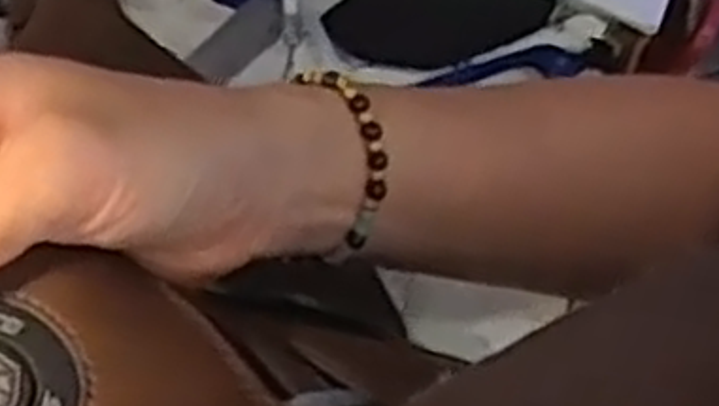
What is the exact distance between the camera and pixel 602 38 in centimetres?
49.6

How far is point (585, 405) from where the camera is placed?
0.275 meters

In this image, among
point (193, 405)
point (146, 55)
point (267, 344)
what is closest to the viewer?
point (193, 405)

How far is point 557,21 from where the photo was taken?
19.77 inches

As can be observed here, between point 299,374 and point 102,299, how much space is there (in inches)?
1.86

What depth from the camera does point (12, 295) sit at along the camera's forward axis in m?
0.260

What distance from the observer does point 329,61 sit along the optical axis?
1.599 feet

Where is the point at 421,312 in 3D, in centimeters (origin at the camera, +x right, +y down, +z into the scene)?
(2.0, 3.6, 44.4)

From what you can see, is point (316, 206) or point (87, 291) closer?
point (87, 291)

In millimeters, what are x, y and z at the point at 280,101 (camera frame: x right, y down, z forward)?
(-19, -25, 318)

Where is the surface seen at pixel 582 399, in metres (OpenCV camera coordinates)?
(0.045, 0.040, 0.275)

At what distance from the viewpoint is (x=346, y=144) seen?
328mm

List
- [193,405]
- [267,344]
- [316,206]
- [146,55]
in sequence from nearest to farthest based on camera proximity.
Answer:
[193,405], [267,344], [316,206], [146,55]

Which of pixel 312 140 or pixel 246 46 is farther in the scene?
pixel 246 46

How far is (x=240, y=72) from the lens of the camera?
19.22 inches

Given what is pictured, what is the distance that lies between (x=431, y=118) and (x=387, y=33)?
146 millimetres

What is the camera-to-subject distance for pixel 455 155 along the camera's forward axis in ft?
1.161

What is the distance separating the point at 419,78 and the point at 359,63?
2.3cm

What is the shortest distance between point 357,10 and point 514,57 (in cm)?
6.1

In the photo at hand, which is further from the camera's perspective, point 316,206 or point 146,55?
point 146,55

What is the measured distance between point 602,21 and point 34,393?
0.312 m

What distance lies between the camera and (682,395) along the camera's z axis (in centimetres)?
28.7

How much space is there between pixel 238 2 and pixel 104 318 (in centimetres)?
25.3
